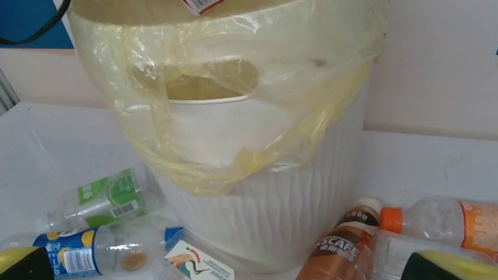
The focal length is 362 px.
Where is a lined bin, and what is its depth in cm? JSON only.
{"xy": [296, 165], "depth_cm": 24.3}
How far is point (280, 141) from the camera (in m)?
0.236
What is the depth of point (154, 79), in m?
0.225
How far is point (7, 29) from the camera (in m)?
0.718
